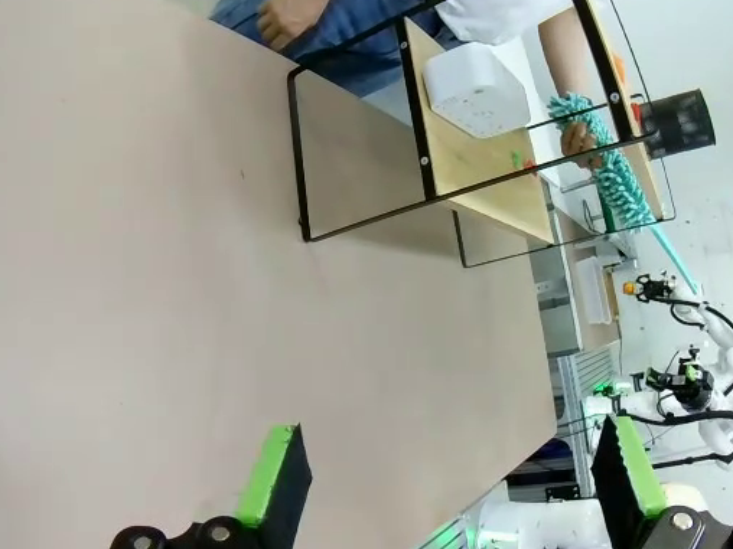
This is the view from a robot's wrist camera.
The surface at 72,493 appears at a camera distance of twenty-eight centimetres.
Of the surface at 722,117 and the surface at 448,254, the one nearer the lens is the surface at 448,254.
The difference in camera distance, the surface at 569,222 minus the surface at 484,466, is one hundred thirty-six centimetres.
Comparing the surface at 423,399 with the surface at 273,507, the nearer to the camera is the surface at 273,507.
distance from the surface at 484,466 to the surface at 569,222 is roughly one hundred sixty-one centimetres
